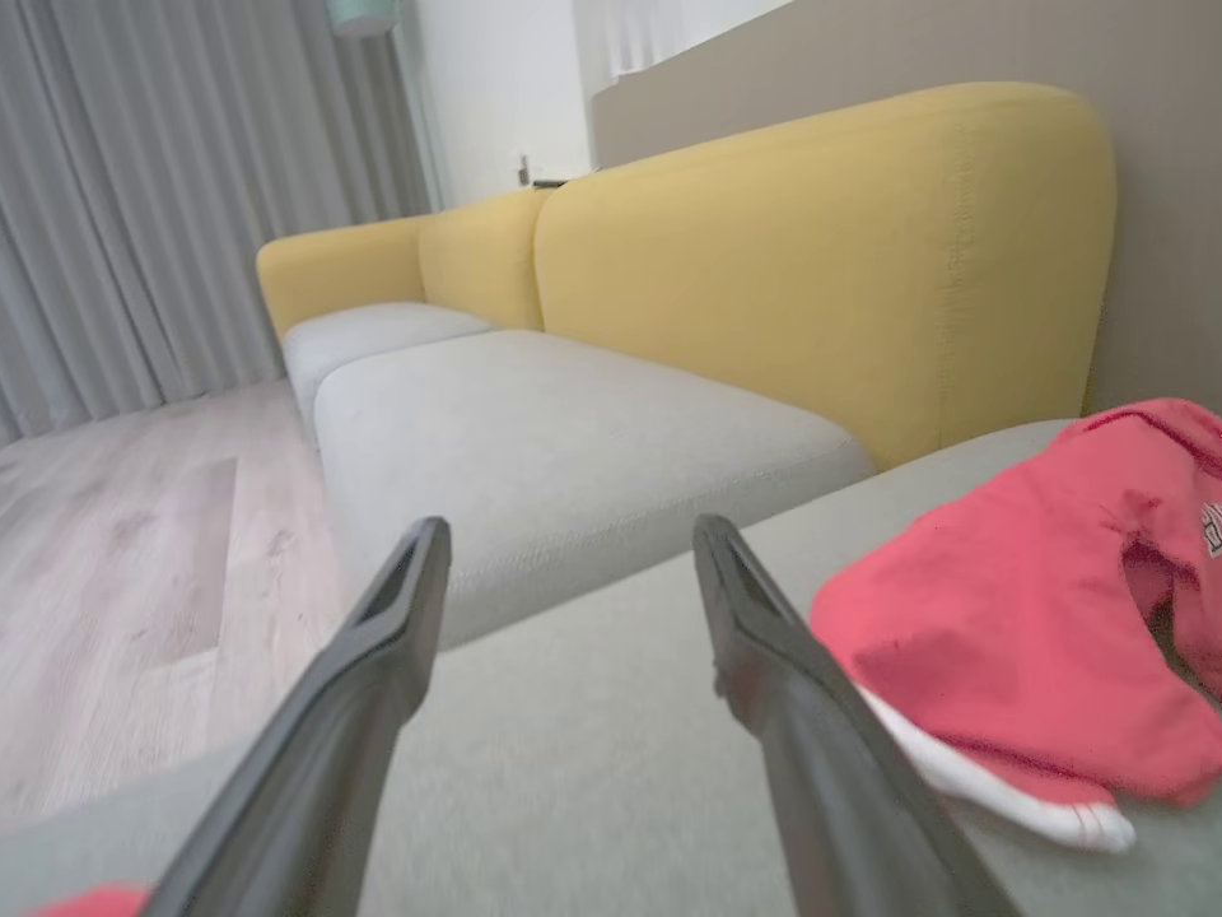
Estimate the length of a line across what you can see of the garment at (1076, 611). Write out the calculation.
True size: about 16.2 cm
Opposite edges: (991, 480), (1199, 798)
Size in pixels = sqrt((1199 - 991)^2 + (798 - 480)^2) = 380 px
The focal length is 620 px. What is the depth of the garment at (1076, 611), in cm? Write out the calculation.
Distance = focal length * true size / size in pixels = 620 * 16.2 / 380 = 26.4 cm
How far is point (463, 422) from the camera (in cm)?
80.2
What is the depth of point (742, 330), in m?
0.91
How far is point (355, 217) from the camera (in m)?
3.14
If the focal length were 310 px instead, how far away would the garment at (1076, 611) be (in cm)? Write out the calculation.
Distance = focal length * true size / size in pixels = 310 * 16.2 / 380 = 13.2 cm
